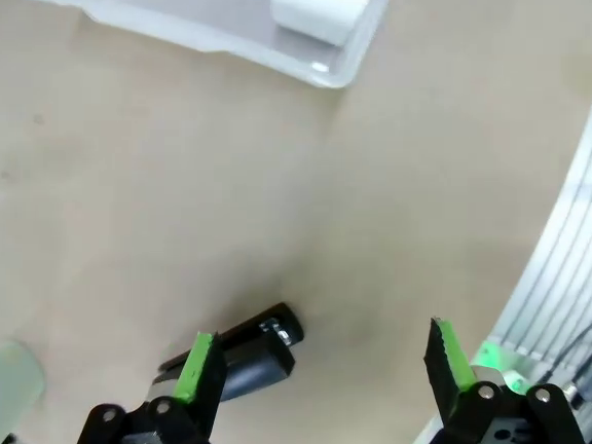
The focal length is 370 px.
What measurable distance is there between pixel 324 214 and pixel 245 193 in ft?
0.18

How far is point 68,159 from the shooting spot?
0.25m

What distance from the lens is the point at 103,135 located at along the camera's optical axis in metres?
0.25

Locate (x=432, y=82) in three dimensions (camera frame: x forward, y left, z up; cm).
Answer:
(23.7, -9.5, 9.8)

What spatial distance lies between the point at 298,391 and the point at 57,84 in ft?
1.04

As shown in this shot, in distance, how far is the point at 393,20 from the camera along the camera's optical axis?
22.9 centimetres

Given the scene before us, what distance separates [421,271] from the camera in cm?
26.3

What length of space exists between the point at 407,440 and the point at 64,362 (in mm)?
328

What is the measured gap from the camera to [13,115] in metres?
0.25

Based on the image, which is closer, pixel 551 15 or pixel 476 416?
pixel 476 416

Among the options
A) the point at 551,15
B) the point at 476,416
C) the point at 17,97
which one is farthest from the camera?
the point at 17,97

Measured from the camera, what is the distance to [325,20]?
16.9 centimetres

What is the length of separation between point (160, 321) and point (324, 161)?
175 millimetres

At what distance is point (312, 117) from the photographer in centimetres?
24.4

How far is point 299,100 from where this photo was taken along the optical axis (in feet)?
0.80

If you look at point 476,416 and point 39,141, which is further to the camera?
point 39,141

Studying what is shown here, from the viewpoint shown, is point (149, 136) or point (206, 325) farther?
point (206, 325)

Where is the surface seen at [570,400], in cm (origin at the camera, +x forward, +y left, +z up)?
(42.2, -43.3, -28.0)

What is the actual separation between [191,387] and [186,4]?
24.8 centimetres

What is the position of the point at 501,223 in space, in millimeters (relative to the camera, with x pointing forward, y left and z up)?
(254, -156, -1)

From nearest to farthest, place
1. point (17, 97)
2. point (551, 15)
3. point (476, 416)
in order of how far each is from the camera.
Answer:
1. point (476, 416)
2. point (551, 15)
3. point (17, 97)

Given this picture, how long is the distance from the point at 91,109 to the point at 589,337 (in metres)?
0.66

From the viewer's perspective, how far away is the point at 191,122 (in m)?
0.25
